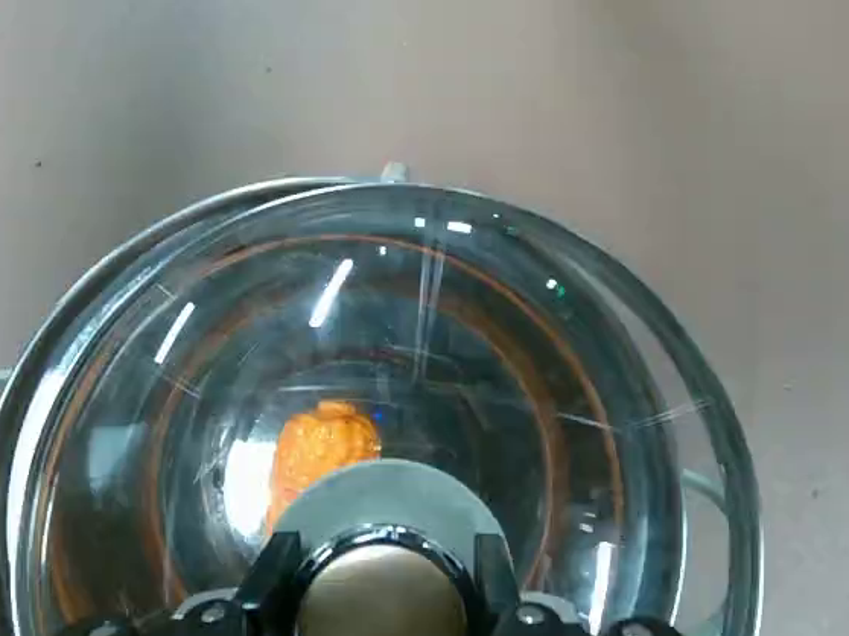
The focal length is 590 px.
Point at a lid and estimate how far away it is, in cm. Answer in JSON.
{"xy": [288, 341], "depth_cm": 21.5}
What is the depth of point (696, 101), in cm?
35.8
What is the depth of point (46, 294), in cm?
33.1
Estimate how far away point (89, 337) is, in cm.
18.2
